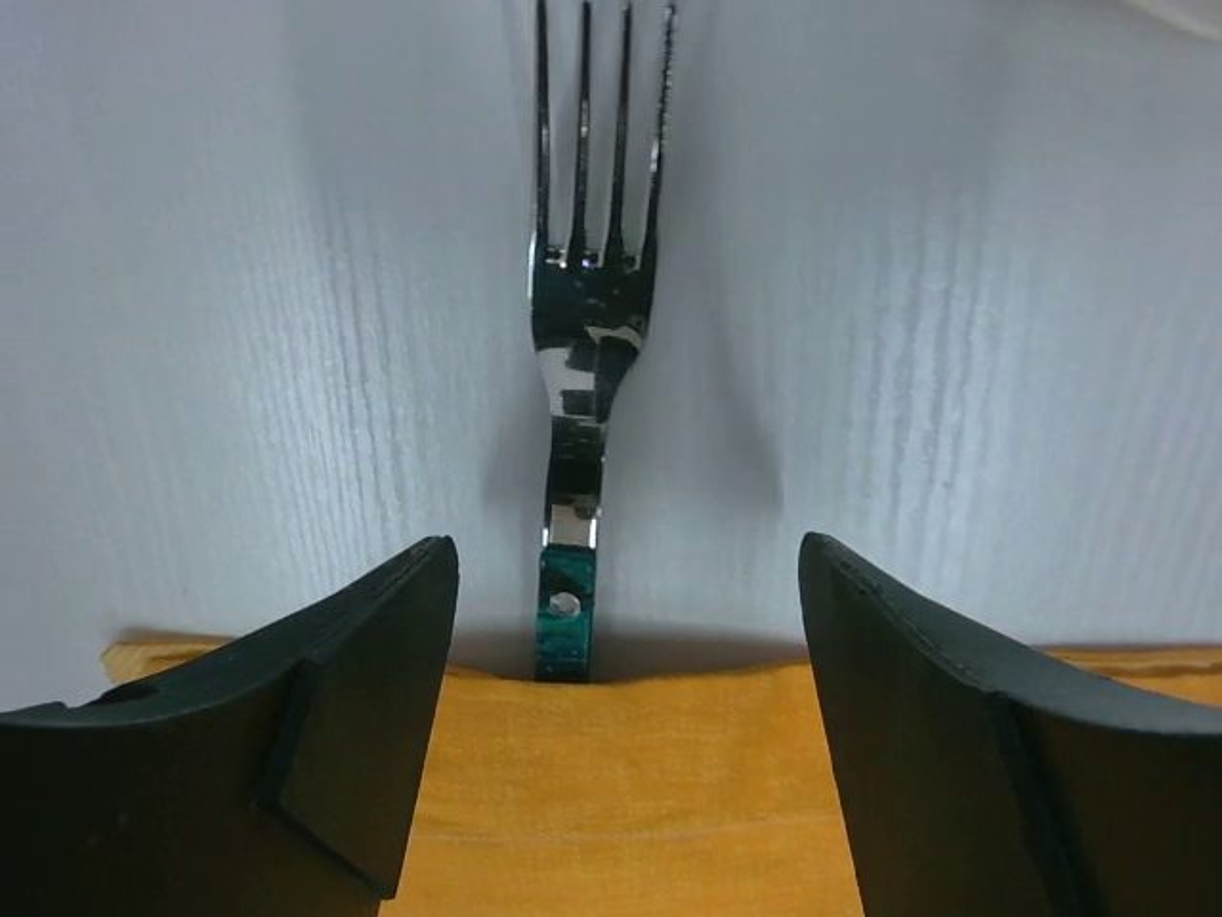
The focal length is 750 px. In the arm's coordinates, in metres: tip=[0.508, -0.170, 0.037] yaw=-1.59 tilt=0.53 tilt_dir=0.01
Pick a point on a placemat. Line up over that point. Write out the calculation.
Placemat: pixel (631, 784)
Spot straight below the gripper: (627, 530)
Error right in the picture: about 0.000 m
Error up in the picture: about -0.070 m
Picture right, in the arm's axes = (cos(yaw), sin(yaw)) = (cos(-1.59), sin(-1.59)) = (-0.019, -1.000)
Picture up, in the arm's axes = (-sin(yaw), cos(yaw)) = (1.000, -0.019)
Move = error right * picture right + error up * picture up = 0.000 * (-0.019, -1.000) + (-0.070) * (1.000, -0.019) = (-0.070, 0.001) m
Goal = tip + move = (0.508, -0.170) + (-0.070, 0.001) = (0.438, -0.169) m
Distance to move = sqrt((-0.070)^2 + 0.001^2) = 0.070 m
Lined up already (within 0.02 m)? 0.070 >= 0.02, so no
